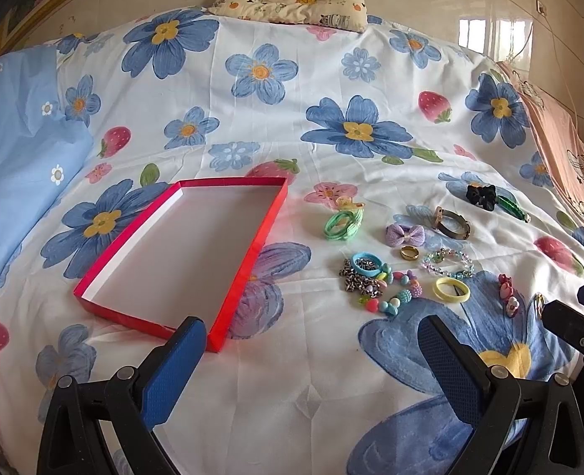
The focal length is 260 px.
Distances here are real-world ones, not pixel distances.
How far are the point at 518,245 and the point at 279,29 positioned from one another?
0.700 metres

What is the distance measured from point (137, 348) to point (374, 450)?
203 mm

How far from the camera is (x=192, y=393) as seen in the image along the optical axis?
5.90 inches

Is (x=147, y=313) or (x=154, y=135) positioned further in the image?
(x=154, y=135)

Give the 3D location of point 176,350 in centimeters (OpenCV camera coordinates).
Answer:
(-4.3, 4.1, 8.1)

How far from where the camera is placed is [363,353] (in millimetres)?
174

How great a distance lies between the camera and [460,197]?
37.5cm

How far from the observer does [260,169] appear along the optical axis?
489 mm

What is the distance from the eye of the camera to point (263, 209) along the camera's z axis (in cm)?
37.7

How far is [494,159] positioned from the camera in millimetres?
576

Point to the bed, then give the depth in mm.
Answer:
[308,397], 147 mm

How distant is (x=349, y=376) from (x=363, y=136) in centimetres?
57.6

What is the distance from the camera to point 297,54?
0.546 m

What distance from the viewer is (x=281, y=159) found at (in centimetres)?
50.6

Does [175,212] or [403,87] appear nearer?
[175,212]

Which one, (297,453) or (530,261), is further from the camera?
(530,261)

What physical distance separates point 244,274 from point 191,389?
0.126 m

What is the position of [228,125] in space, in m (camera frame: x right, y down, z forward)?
(-0.161, -0.278, 0.586)
